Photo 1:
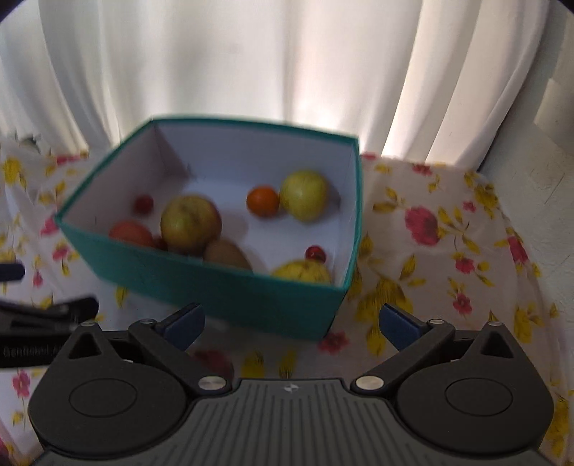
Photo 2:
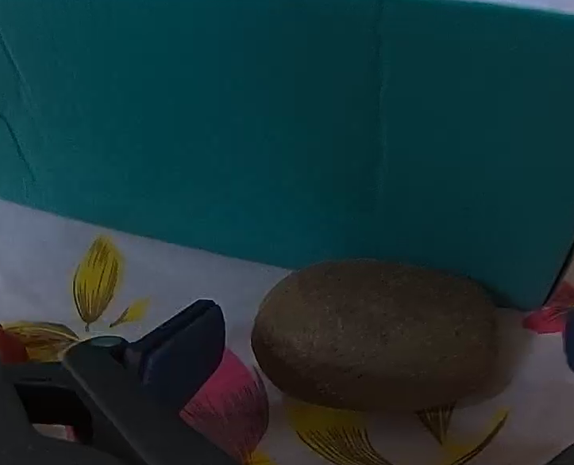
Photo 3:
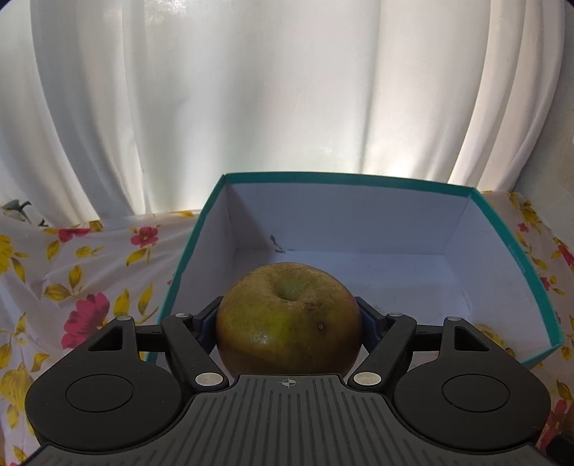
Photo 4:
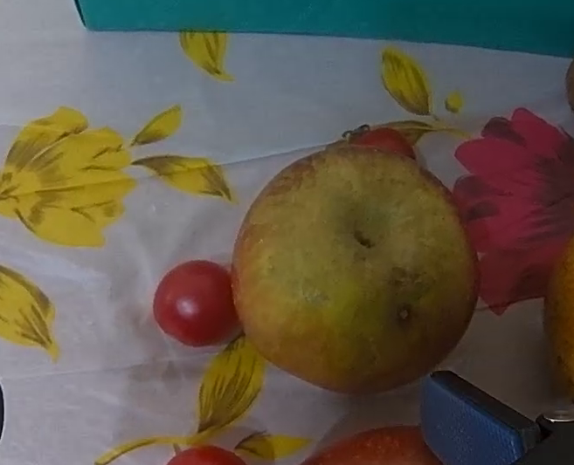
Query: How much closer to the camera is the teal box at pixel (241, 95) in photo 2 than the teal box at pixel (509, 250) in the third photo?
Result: 2.2 in.
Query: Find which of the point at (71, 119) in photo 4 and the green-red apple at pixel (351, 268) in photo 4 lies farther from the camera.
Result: The point at (71, 119) in photo 4.
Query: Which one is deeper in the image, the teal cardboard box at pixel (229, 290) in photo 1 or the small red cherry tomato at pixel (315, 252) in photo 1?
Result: The small red cherry tomato.
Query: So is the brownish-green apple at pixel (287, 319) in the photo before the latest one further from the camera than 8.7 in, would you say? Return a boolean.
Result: False
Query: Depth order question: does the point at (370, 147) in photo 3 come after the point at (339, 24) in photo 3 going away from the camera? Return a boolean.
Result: True
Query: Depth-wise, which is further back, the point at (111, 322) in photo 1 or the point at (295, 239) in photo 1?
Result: The point at (295, 239) in photo 1.
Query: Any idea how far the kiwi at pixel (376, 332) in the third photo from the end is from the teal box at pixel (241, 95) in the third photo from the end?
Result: 2.6 in.
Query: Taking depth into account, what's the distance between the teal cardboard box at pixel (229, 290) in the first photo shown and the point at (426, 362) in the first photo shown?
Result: 6.0 in.
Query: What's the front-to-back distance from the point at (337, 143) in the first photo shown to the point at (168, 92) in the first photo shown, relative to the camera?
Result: 2.4 in.
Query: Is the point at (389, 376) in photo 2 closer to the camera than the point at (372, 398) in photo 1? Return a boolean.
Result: False
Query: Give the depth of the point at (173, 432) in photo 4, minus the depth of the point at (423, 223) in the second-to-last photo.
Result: -3.5 in.
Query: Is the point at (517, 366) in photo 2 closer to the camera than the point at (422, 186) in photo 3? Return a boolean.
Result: True
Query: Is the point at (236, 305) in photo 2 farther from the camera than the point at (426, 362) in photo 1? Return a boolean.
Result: True
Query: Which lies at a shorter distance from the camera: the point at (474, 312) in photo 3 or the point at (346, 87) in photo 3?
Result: The point at (474, 312) in photo 3.
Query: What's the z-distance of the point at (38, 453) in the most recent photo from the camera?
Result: 7.4 in.
